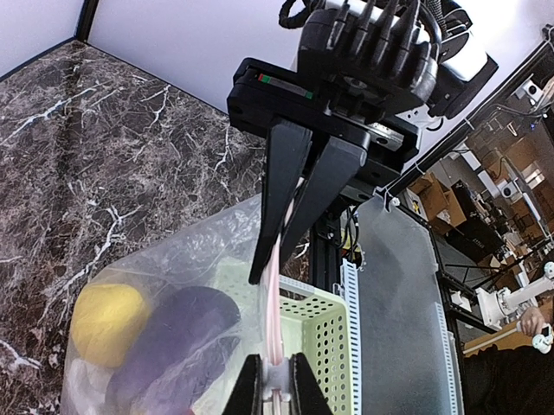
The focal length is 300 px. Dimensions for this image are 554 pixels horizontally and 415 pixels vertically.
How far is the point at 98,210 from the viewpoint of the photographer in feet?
1.227

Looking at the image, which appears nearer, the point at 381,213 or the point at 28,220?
the point at 28,220

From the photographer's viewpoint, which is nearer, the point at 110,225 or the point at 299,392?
the point at 299,392

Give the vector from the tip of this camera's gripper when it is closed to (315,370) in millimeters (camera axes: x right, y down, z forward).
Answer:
(65, 185, 299)

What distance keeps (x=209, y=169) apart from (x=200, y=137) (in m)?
0.086

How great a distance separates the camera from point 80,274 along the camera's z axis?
1.023 ft

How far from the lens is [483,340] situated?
186.6 centimetres

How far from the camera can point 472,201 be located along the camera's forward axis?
301.4cm

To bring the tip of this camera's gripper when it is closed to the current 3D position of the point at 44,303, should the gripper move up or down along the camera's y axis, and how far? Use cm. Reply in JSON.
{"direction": "down", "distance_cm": 5.7}

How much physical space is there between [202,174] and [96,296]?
344mm

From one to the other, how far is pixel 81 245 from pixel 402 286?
0.684 metres

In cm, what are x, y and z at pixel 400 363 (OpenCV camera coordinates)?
(26.9, 32.0, 51.6)

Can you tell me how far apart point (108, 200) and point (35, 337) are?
0.222 metres

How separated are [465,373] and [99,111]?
3.588ft

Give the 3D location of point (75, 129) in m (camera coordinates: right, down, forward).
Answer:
(-0.333, -0.136, 0.422)

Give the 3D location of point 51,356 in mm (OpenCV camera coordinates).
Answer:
(-241, 163, 237)

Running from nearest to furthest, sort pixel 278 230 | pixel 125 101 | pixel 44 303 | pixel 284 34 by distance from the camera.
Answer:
1. pixel 278 230
2. pixel 44 303
3. pixel 125 101
4. pixel 284 34

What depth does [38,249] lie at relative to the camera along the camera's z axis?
293 mm

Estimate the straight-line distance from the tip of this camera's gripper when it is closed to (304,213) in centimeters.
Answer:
7.0

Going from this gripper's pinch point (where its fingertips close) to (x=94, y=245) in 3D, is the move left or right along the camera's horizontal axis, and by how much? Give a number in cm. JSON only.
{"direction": "left", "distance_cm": 23.4}

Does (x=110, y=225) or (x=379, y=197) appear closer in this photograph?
(x=110, y=225)

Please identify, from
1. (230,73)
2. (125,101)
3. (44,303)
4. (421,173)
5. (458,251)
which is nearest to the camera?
(44,303)

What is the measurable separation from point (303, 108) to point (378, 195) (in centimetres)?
81.3

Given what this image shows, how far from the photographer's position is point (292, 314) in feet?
1.430

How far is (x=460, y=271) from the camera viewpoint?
109.76 inches

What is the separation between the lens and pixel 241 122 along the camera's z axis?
0.159 m

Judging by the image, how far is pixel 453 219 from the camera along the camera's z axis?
119.79 inches
